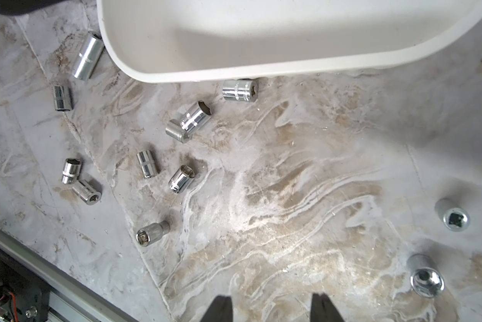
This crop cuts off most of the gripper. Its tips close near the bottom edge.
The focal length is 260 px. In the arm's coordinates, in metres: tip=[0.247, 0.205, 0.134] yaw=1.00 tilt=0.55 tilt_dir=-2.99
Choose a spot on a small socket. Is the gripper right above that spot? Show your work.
Small socket: at (84, 190)
Where the gripper would land: (330, 220)
Offset right in the picture ≈ -0.267 m
Offset up in the picture ≈ 0.007 m
Picture right, in the arm's axes = (cos(yaw), sin(yaw)) = (cos(1.00), sin(1.00)) = (0.540, 0.841)
Picture up, in the arm's axes = (-sin(yaw), cos(yaw)) = (-0.841, 0.540)
Move = offset right · picture right + offset up · picture up = -0.267 · (0.540, 0.841) + 0.007 · (-0.841, 0.540) = (-0.150, -0.221) m
Target = tip + move = (0.247, 0.205) + (-0.150, -0.221) = (0.097, -0.016) m
Length of the move = √((-0.150)² + (-0.221)²) = 0.267 m
Lined up (within 0.02 m)? 0.267 ≥ 0.02, so no
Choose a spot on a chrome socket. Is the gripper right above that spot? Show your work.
Chrome socket: at (184, 175)
Where the gripper would land: (330, 220)
Offset right in the picture ≈ -0.129 m
Offset up in the picture ≈ 0.029 m
Picture right, in the arm's axes = (cos(yaw), sin(yaw)) = (cos(1.00), sin(1.00)) = (0.540, 0.841)
Picture up, in the arm's axes = (-sin(yaw), cos(yaw)) = (-0.841, 0.540)
Move = offset right · picture right + offset up · picture up = -0.129 · (0.540, 0.841) + 0.029 · (-0.841, 0.540) = (-0.094, -0.093) m
Target = tip + move = (0.247, 0.205) + (-0.094, -0.093) = (0.153, 0.112) m
Length of the move = √((-0.094)² + (-0.093)²) = 0.132 m
Lined up (within 0.02 m)? 0.132 ≥ 0.02, so no
